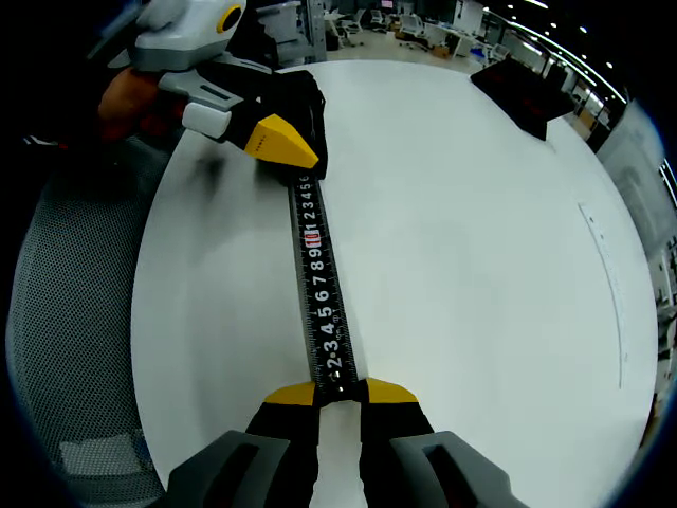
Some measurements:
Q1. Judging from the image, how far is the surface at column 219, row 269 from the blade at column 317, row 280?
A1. 8.4 cm

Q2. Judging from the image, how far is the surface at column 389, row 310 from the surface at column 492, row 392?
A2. 10.3 cm

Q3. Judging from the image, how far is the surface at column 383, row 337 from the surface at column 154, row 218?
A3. 25.5 cm

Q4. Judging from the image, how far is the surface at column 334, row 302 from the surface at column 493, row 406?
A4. 14.3 cm

